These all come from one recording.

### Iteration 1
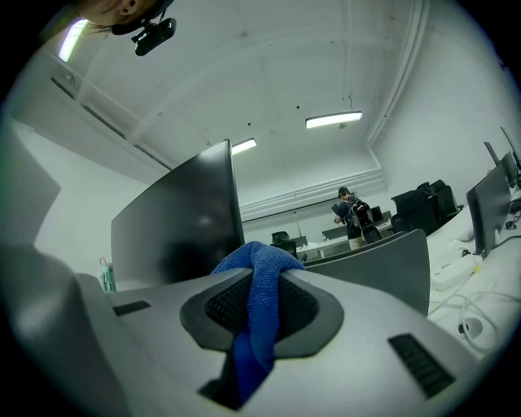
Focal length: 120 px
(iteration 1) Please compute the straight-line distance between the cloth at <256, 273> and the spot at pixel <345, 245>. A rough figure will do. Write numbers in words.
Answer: ten feet

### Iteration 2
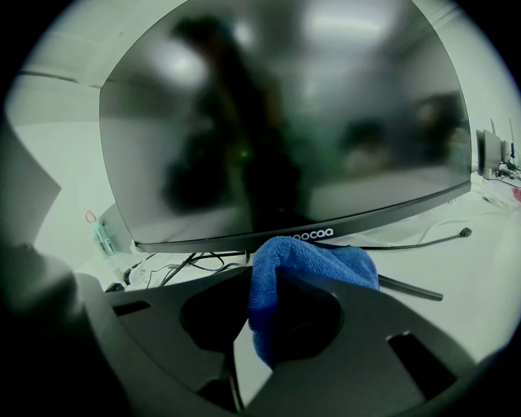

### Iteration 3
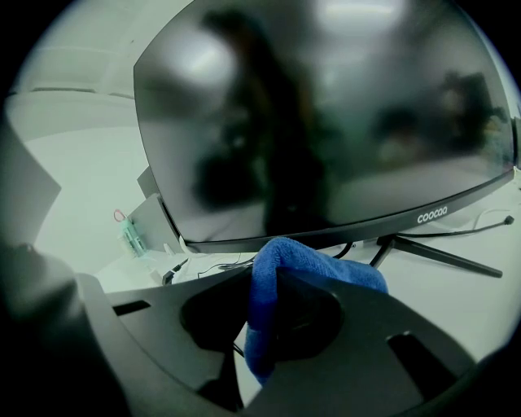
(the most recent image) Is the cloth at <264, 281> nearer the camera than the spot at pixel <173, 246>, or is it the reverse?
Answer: the cloth at <264, 281>
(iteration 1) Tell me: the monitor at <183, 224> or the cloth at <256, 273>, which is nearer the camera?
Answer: the cloth
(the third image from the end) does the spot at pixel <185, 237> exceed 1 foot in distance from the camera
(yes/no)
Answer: no
